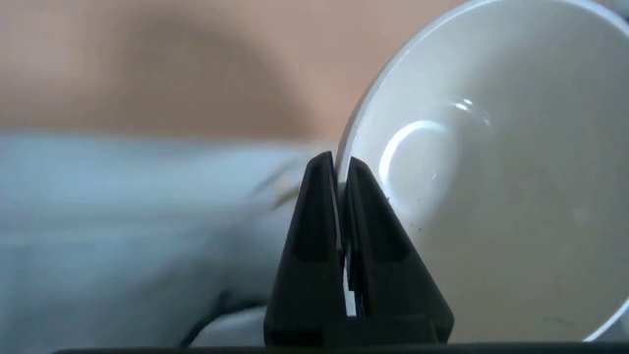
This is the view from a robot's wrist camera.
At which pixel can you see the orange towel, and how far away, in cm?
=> No orange towel visible
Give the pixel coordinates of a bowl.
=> column 491, row 177
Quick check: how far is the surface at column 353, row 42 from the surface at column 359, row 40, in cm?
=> 0.9 cm
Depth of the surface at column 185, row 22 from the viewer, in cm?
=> 22.4 cm
